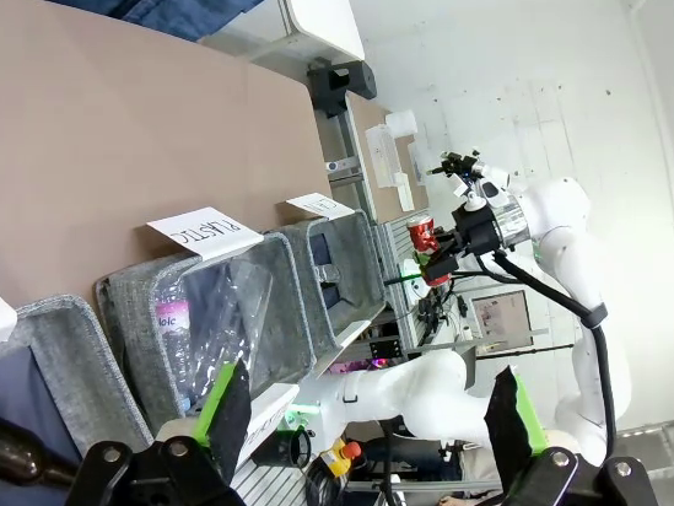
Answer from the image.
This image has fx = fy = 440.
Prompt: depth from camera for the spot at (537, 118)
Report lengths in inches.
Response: About 102.9 inches from the camera.

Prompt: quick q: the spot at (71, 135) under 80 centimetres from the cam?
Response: yes

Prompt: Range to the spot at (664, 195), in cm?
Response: About 237.6 centimetres from the camera.

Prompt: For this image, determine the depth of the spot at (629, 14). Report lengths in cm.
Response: Somewhere near 222.9 centimetres.

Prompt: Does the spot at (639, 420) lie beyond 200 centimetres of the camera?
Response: yes

